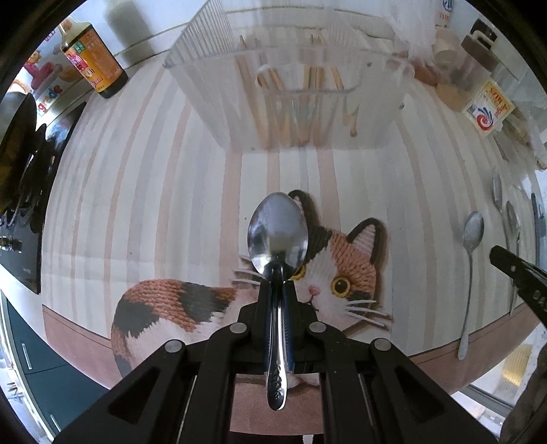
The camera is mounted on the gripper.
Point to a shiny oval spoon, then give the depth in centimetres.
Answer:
x=278, y=235, 12 centimeters
